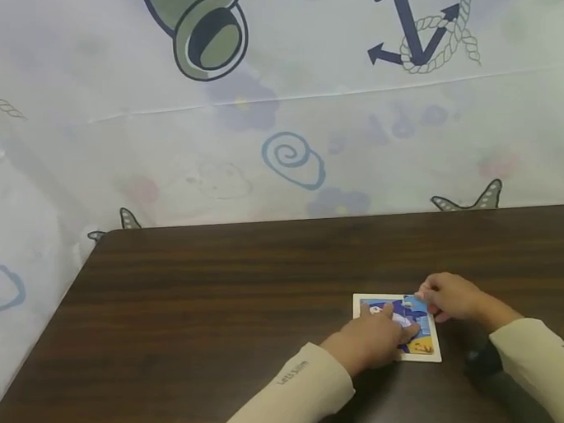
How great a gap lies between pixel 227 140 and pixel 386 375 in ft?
1.474

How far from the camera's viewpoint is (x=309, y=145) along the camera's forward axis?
642 mm

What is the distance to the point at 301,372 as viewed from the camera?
0.366 metres

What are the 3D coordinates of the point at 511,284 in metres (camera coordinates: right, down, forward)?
(0.337, 0.119, 0.576)

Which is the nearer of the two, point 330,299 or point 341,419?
point 341,419

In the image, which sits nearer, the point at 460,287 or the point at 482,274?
the point at 460,287

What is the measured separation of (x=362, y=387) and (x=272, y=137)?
16.57 inches

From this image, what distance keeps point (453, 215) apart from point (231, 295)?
1.453ft

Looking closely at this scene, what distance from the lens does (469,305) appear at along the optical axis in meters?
0.453

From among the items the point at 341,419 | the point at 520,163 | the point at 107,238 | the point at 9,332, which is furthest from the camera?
the point at 107,238

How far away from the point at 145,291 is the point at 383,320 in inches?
15.42

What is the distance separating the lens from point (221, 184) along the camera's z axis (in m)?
0.719

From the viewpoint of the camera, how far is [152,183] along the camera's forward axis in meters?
0.728

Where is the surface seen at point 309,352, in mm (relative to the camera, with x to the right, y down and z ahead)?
(27, 156, 394)

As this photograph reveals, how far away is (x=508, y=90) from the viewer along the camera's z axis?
570mm

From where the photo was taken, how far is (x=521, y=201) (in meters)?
0.710

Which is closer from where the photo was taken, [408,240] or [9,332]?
[9,332]

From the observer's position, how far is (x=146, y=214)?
0.788 meters

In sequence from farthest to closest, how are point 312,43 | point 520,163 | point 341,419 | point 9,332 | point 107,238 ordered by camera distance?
point 107,238
point 520,163
point 9,332
point 312,43
point 341,419

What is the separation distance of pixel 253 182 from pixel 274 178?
0.041 m

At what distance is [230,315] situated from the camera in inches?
22.93

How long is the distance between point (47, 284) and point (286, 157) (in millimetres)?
453

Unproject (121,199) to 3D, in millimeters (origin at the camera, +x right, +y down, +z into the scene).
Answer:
(-305, -24, 755)
